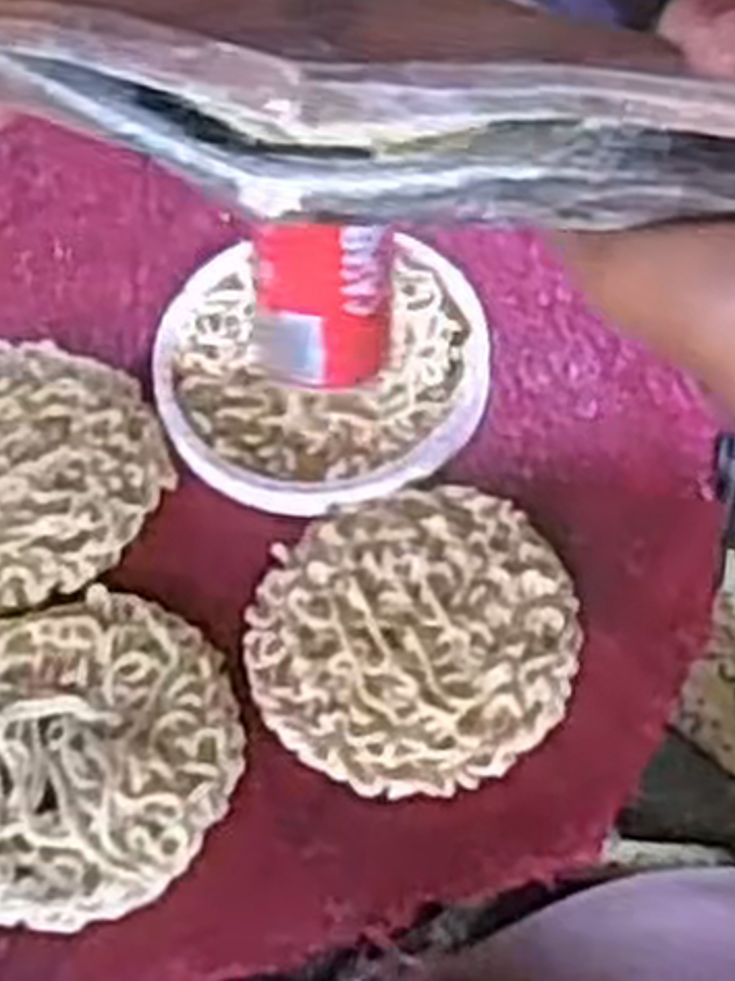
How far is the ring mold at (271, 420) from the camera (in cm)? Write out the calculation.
Opposite edges: (150, 375), (493, 375)
Actual size ~ 9.0 cm
Size in pixels = 493 - 150 = 343 px
Focal length ~ 1660 px
Distance = focal length * actual size / size in pixels = 1660 * 9.0 / 343 = 43.6 cm
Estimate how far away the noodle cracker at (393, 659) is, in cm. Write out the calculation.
Opposite edges: (242, 640), (585, 640)
Actual size ~ 7.9 cm
Size in pixels = 585 - 242 = 343 px
Distance = focal length * actual size / size in pixels = 1660 * 7.9 / 343 = 38.2 cm
